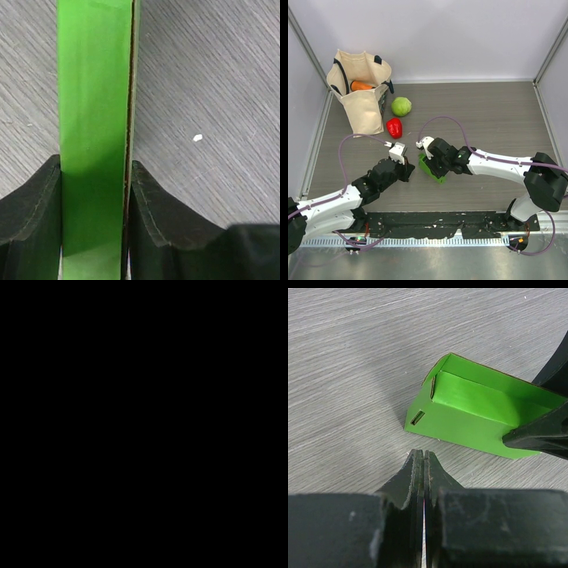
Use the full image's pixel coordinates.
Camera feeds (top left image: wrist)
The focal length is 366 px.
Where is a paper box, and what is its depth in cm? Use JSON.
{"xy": [94, 67], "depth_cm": 10.7}
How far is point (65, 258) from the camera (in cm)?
12.8
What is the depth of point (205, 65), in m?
0.186
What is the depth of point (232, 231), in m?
0.036
